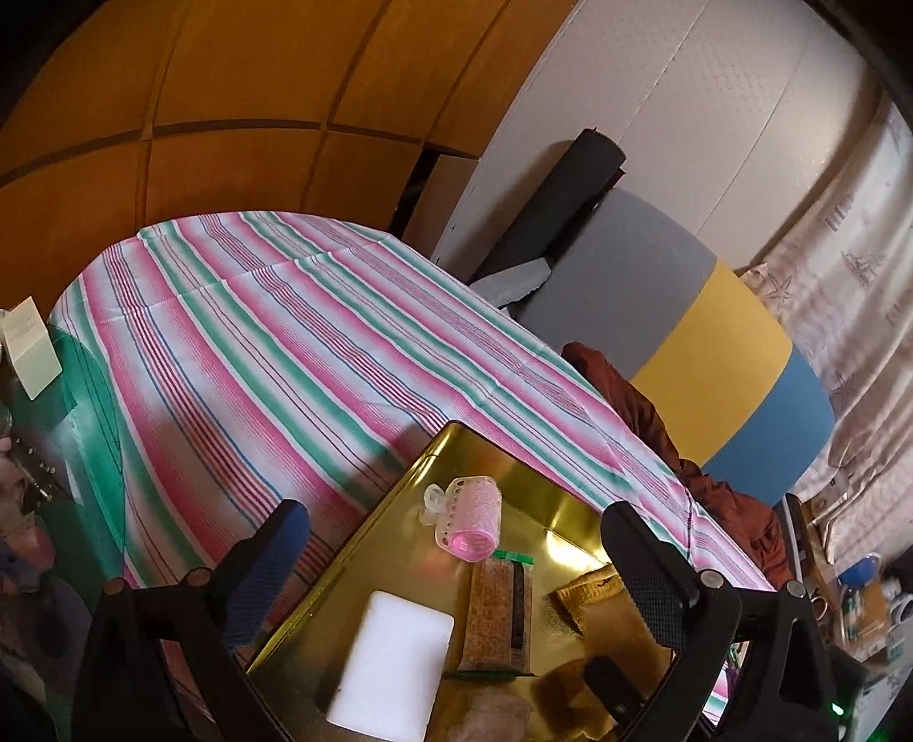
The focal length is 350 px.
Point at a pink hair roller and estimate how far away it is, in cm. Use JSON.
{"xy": [468, 520], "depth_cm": 23.6}
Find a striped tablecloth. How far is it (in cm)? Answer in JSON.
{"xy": [274, 343], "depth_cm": 32.0}
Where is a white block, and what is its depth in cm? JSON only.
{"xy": [394, 662], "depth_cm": 16.0}
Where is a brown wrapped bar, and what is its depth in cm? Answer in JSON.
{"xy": [497, 605], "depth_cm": 21.6}
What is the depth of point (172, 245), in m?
0.340
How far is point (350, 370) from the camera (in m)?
0.343
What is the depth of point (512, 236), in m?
1.039
